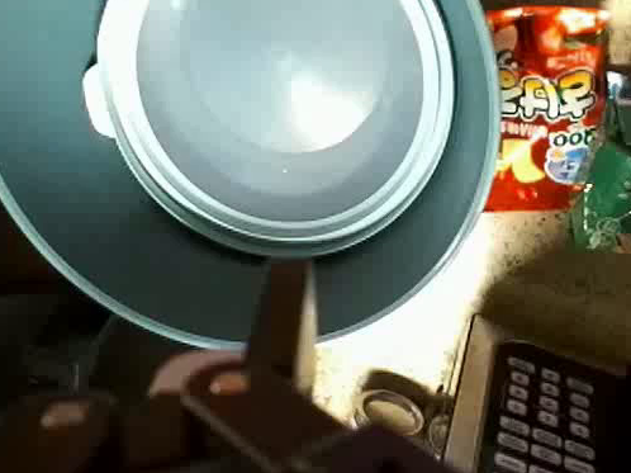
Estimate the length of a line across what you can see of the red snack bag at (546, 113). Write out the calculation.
Physical size ≈ 12.2 cm
Edge pixels: (546, 209), (548, 6)
Size in pixels = sqrt((548 - 546)^2 + (209 - 6)^2) = 203 px
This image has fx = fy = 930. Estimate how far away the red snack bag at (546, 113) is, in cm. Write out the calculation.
Depth = focal length * physical size / size in pixels = 930 * 12.2 / 203 = 55.9 cm
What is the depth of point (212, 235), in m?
0.581
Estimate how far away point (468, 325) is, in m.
0.615
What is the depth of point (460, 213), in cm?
48.4
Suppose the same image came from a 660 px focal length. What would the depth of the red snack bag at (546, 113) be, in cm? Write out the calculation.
Depth = focal length * physical size / size in pixels = 660 * 12.2 / 203 = 39.7 cm
